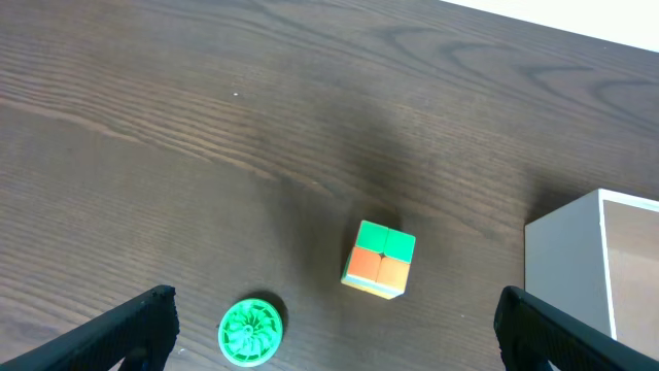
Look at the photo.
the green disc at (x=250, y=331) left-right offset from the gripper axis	left by 0.066 m
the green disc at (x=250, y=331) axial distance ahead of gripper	0.121 m
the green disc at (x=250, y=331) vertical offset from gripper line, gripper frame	down by 0.154 m
